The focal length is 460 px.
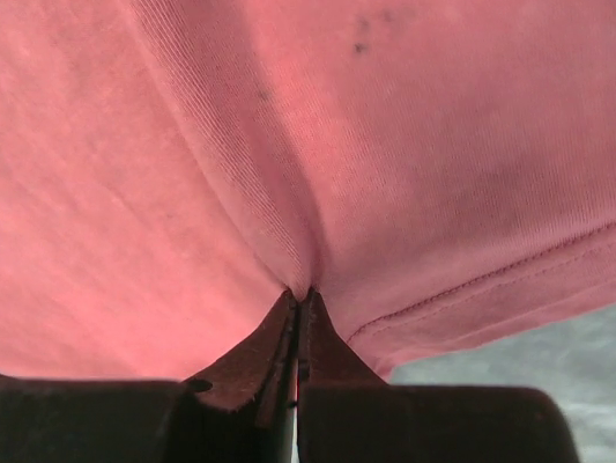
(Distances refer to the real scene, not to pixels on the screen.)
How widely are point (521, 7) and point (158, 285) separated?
0.471 ft

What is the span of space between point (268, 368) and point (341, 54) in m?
0.07

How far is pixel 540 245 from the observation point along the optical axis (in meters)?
0.13

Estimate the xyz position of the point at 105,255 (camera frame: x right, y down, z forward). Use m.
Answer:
(-0.073, 0.009, 0.165)

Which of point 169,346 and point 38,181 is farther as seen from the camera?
point 169,346

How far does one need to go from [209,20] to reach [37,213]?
0.321ft

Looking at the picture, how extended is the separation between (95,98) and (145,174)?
2.5cm

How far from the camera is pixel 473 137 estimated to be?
11.5 cm

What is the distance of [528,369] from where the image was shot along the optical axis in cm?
17.4

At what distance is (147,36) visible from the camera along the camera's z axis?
109 mm

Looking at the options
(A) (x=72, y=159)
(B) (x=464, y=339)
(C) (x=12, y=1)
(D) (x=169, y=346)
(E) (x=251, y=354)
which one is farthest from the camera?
(D) (x=169, y=346)

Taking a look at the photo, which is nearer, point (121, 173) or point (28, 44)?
point (28, 44)

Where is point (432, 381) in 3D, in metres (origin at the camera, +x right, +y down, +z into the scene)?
(0.052, 0.062, 0.185)

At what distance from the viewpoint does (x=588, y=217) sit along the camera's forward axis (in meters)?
0.12

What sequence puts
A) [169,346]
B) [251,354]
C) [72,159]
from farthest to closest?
[169,346]
[72,159]
[251,354]

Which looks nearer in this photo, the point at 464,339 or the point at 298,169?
the point at 298,169

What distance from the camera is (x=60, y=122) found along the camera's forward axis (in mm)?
135

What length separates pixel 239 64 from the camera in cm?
11.3

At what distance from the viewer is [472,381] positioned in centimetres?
18.1

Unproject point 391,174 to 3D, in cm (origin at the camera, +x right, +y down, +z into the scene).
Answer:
(2.3, -1.6, 12.4)

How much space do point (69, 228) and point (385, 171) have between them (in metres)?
0.11

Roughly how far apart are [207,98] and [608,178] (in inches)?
4.11

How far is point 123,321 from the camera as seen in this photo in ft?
0.63
